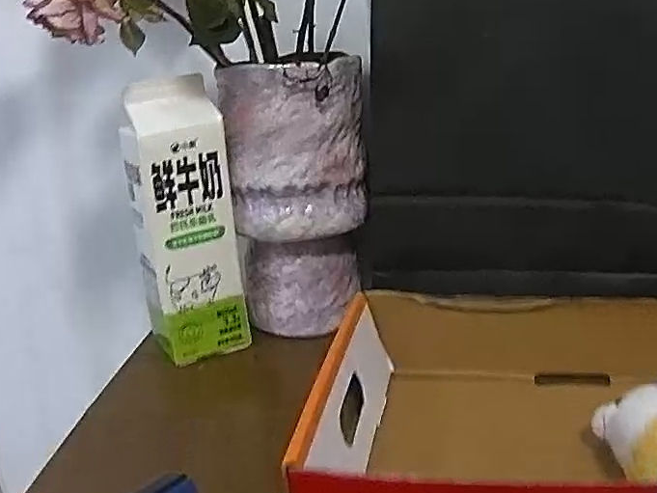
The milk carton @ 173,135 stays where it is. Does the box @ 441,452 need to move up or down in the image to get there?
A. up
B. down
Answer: A
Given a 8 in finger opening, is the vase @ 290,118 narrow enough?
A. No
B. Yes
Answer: B
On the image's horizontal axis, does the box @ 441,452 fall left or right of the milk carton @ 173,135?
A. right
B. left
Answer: A
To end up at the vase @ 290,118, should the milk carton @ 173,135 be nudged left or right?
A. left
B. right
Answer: B
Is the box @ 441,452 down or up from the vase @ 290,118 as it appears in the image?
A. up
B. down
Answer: B
